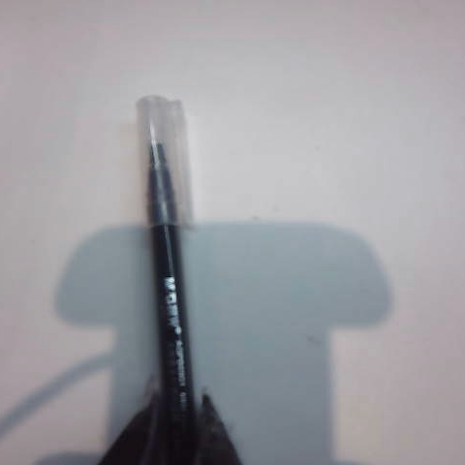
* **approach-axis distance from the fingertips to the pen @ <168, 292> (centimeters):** 2.4
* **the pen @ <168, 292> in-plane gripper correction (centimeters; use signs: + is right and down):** (-0.4, -1.1)
